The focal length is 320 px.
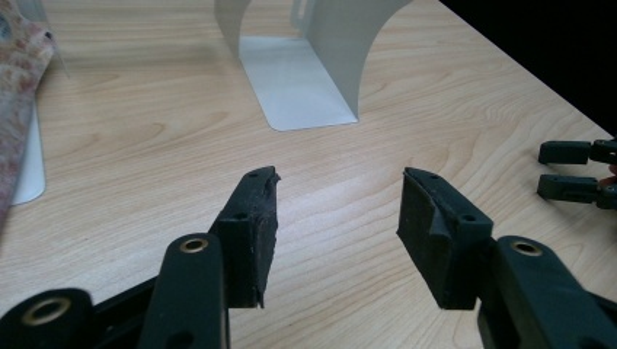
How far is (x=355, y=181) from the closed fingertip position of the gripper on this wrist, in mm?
138

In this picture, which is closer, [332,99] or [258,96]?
[258,96]

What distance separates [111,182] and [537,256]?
216 millimetres

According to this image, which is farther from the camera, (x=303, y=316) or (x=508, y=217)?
(x=508, y=217)

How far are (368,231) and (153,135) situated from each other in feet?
0.551

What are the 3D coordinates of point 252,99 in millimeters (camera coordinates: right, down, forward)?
(-49, -66, 275)

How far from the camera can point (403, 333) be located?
0.612 ft

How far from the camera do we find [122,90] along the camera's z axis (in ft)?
0.795

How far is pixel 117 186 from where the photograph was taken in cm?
19.5

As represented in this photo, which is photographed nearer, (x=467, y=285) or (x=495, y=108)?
(x=467, y=285)

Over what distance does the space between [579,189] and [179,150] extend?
332 mm

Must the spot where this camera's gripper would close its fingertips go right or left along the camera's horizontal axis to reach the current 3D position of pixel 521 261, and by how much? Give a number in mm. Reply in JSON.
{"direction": "right", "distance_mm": 32}

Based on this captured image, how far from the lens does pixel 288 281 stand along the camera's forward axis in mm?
188

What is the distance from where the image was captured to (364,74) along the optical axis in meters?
0.343

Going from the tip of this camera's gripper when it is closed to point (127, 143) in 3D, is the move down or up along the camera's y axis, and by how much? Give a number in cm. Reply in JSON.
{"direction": "up", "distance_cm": 2.9}

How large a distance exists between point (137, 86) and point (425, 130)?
0.854 feet

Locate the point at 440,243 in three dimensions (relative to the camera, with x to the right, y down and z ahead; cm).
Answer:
(3.2, 1.7, 7.6)

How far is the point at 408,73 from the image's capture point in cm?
37.1

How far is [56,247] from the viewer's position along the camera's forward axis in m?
0.166

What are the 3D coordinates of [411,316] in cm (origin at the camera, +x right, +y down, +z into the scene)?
(6.3, 8.7, 19.4)

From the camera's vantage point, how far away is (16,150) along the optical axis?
0.608 ft

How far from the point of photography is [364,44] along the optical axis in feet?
0.875

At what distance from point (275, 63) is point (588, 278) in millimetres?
327

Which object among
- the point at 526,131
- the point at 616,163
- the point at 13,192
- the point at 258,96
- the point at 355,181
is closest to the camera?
the point at 13,192

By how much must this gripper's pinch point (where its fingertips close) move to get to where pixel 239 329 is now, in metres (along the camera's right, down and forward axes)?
(-0.046, 0.074, 0.052)

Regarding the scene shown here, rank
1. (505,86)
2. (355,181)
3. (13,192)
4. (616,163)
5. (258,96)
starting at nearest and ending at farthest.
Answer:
(13,192) → (355,181) → (258,96) → (616,163) → (505,86)

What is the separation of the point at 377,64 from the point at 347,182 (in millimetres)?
186
